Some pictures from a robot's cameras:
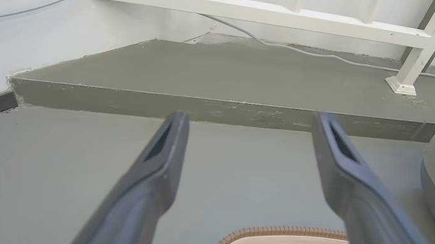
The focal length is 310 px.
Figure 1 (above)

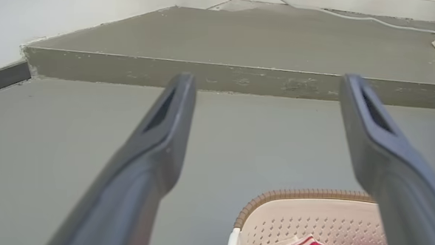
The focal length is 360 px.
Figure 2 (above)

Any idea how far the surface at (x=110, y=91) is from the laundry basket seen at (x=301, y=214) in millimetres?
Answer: 491 millimeters
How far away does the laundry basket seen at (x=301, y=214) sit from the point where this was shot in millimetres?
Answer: 494 millimeters
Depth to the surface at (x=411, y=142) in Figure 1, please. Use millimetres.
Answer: 825 millimeters
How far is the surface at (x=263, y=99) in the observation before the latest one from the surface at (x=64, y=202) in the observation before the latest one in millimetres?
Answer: 476 millimeters
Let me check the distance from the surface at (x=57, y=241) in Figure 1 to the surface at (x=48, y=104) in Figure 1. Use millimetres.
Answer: 339 millimeters
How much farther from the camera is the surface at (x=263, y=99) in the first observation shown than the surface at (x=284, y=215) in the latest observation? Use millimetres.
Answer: 266 millimeters
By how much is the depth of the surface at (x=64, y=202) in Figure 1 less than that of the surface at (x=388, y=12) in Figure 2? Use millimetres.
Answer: 422 millimeters
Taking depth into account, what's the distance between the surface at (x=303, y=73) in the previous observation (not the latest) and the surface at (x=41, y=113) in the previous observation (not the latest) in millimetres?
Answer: 682 millimeters
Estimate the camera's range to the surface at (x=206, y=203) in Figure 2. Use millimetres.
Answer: 624 millimeters
